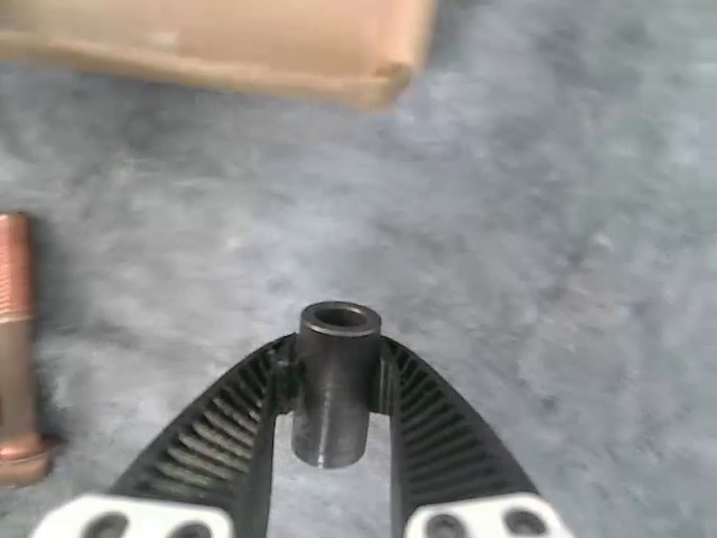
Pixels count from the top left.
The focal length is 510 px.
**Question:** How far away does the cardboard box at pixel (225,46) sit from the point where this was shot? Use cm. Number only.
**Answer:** 13.5

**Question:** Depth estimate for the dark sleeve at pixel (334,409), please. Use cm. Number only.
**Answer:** 11.5

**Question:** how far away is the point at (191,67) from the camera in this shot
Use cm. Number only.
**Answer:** 11.0

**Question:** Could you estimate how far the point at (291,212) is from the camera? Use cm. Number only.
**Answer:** 14.3

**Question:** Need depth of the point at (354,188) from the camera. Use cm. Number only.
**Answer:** 14.2

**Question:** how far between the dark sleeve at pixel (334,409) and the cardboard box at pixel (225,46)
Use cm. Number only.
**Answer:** 9.8

